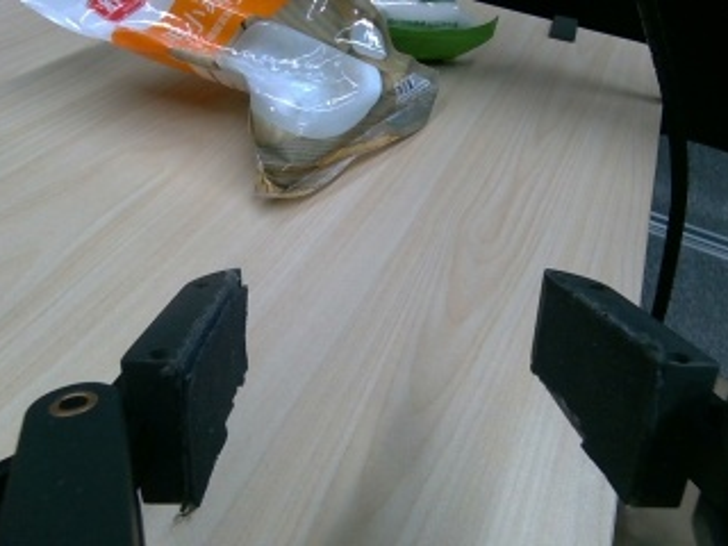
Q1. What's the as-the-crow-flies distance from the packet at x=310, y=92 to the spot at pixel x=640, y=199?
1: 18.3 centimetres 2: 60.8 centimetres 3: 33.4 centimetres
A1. 1

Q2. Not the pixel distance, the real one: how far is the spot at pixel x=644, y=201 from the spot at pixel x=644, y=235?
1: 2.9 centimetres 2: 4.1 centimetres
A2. 1

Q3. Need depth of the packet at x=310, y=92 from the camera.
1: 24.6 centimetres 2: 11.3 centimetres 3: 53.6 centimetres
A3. 1

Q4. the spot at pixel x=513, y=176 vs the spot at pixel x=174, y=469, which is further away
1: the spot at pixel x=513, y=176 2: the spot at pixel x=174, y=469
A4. 1

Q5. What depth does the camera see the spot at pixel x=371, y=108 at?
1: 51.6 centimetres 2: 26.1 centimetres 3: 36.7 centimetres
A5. 2

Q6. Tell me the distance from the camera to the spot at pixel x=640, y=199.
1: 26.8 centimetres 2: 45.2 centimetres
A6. 1

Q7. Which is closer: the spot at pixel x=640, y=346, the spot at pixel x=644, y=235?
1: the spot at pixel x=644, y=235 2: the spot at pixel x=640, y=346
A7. 2

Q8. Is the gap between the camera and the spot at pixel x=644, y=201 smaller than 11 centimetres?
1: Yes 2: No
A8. 2

